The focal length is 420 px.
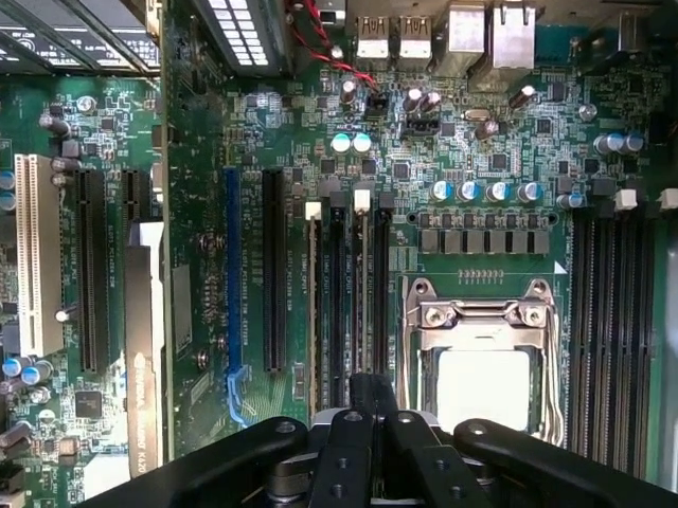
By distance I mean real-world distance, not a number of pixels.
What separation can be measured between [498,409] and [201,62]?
0.621ft

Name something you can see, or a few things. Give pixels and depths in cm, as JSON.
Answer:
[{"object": "white latch", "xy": [362, 199], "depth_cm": 17.2}, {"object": "graphics card", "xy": [143, 348], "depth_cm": 12.2}, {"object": "CPU socket", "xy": [482, 359], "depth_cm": 18.9}]

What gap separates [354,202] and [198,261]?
0.218 feet

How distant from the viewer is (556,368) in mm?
194

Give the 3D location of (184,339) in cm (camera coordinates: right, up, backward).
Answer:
(-4.9, -2.6, -13.2)

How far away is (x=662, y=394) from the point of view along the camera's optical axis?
0.20 m

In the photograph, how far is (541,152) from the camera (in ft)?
0.63

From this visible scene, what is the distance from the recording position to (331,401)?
19.1cm

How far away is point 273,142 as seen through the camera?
0.618ft

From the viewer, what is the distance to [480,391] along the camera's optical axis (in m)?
0.19

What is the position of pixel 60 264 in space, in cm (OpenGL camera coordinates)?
(-12.4, -0.2, -18.4)

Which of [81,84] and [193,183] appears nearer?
[193,183]

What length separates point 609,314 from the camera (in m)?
0.20

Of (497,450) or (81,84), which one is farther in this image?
(81,84)

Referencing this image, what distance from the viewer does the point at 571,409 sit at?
197 mm

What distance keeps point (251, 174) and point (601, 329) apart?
0.586ft

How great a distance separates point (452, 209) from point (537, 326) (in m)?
0.07
